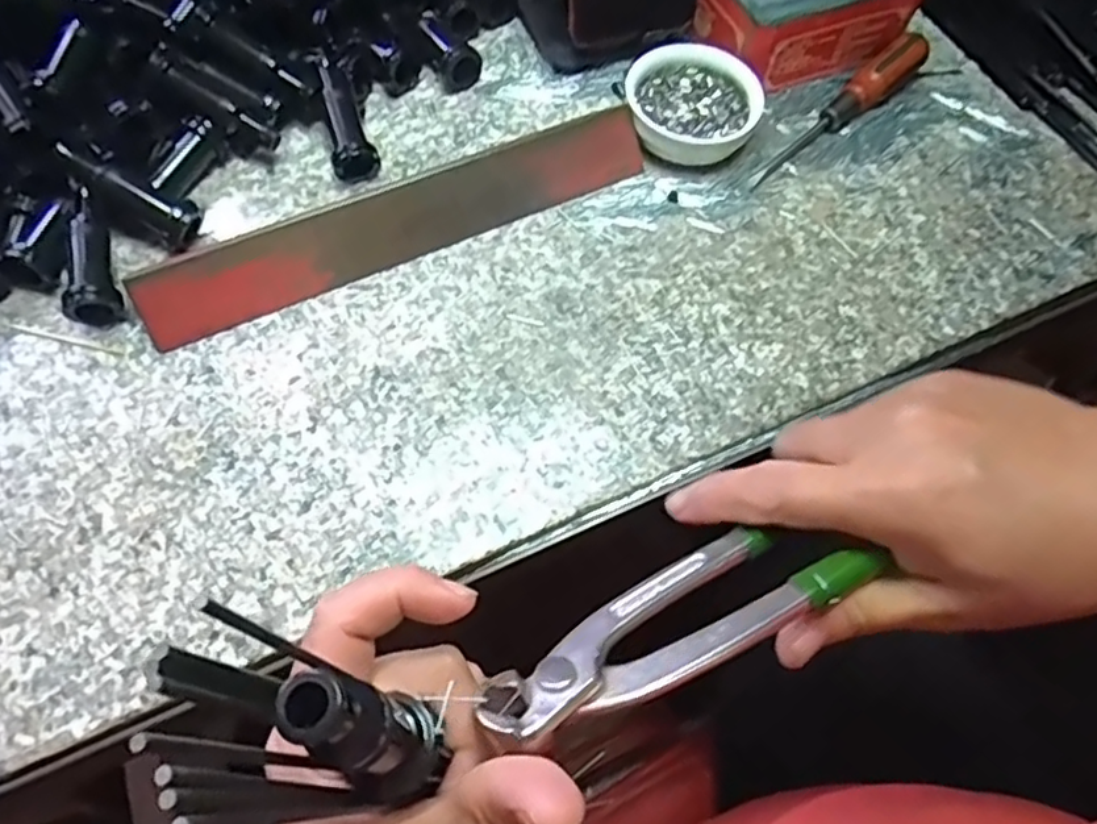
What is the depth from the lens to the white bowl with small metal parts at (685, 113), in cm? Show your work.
Edges: (624, 97), (765, 97)
Real size across the view ≈ 7.7 cm
Size in pixels = 765 - 624 = 141 px
Focal length ≈ 770 px
Distance from the camera = focal length * real size / size in pixels = 770 * 7.7 / 141 = 42.0 cm
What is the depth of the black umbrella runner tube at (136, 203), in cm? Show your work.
Edges: (55, 153), (202, 220)
Real size across the view ≈ 7.6 cm
Size in pixels = sqrt((202 - 55)^2 + (220 - 153)^2) = 162 px
Distance from the camera = focal length * real size / size in pixels = 770 * 7.6 / 162 = 36.1 cm
